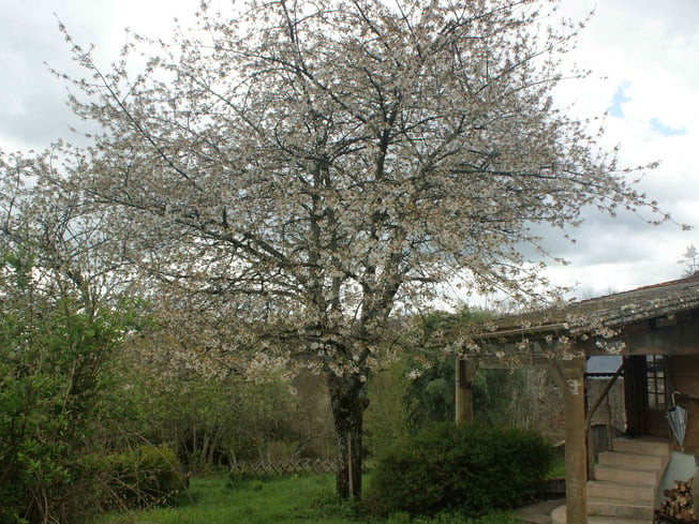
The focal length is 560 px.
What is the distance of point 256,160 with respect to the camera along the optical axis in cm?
805

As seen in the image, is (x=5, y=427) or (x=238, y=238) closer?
(x=5, y=427)

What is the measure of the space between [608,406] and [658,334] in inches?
108

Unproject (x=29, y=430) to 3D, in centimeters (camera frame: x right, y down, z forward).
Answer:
(-197, 104, 351)

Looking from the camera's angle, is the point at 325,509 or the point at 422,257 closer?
the point at 422,257

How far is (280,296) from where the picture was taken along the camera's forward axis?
7.76 metres

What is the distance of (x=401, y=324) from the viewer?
318 inches

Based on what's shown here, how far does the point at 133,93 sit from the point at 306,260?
3.52 meters

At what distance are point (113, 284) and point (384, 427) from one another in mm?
12420

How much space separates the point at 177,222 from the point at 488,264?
422 cm

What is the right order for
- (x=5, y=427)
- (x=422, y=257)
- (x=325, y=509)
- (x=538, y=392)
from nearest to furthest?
(x=5, y=427) < (x=422, y=257) < (x=325, y=509) < (x=538, y=392)

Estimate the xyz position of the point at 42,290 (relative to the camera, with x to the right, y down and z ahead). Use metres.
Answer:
(-2.33, 0.22, 4.31)

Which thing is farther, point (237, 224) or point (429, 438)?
point (429, 438)

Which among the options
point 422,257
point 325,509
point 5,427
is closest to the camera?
point 5,427

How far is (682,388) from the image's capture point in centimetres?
888

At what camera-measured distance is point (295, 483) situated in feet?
46.6

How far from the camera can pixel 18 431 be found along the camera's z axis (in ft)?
11.5

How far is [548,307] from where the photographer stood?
7.19 m

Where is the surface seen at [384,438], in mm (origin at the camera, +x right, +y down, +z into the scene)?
(954, 4834, 15350)

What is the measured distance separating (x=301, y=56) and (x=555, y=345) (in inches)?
214

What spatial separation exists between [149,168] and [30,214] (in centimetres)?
160

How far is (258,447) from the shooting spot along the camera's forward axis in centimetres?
1670

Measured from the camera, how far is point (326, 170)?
337 inches
